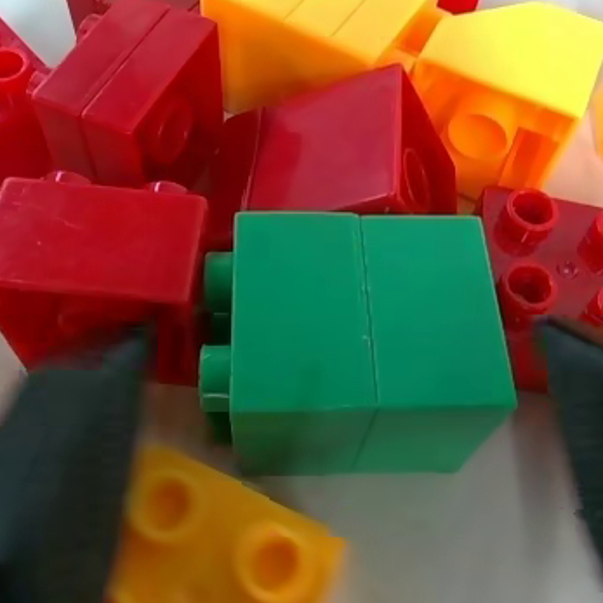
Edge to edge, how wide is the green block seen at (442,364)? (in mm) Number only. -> 18
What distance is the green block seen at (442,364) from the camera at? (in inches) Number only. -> 3.5
